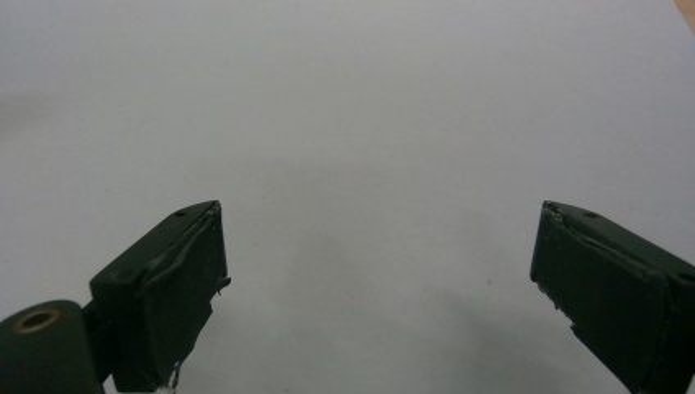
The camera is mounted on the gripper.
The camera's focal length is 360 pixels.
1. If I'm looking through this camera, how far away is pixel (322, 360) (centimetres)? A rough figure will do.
Maybe 10 centimetres.
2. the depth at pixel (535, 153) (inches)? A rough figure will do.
Roughly 6 inches from the viewpoint.
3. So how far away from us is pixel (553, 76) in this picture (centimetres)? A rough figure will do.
That's 19 centimetres.
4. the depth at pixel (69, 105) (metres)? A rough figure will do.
Depth: 0.18 metres.
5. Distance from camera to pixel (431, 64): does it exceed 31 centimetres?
no
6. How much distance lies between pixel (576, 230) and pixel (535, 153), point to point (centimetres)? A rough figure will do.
Around 9 centimetres, point to point.
